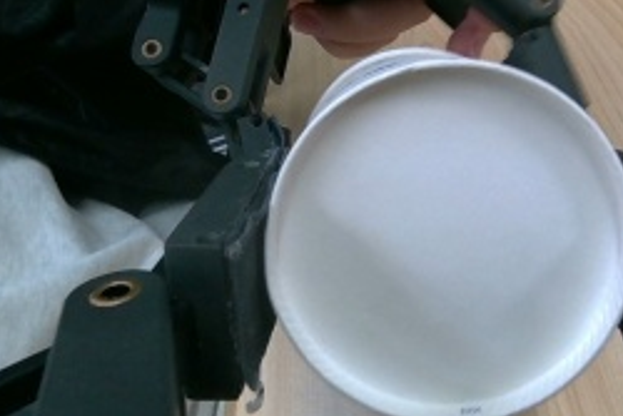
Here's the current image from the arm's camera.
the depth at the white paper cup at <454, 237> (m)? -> Approx. 0.074 m.
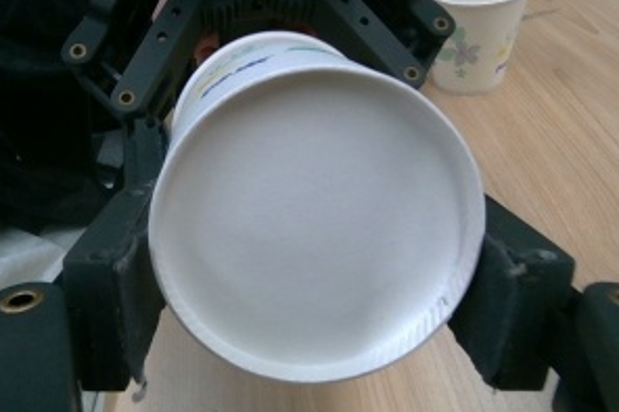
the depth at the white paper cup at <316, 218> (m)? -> Approx. 0.078 m.
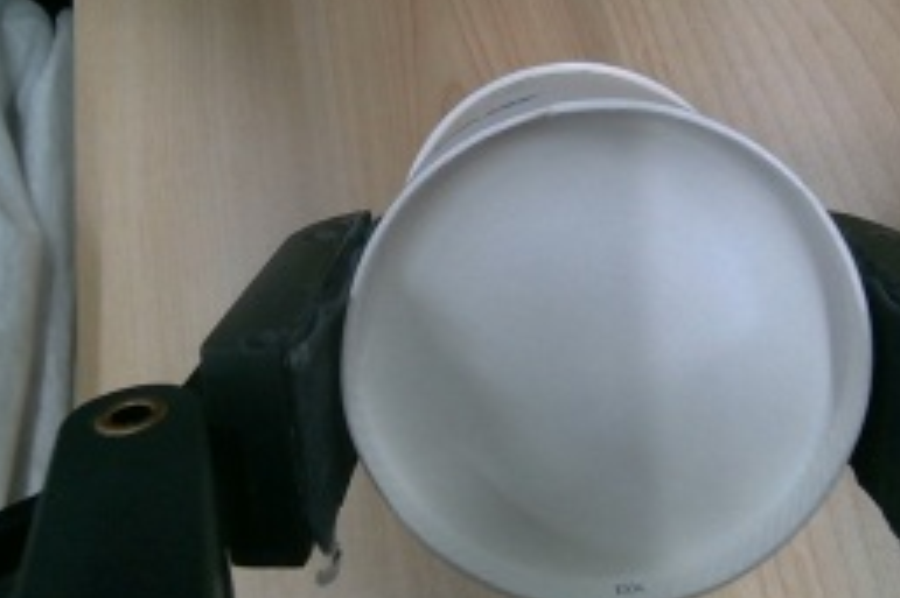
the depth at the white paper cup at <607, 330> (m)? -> Approx. 0.075 m.
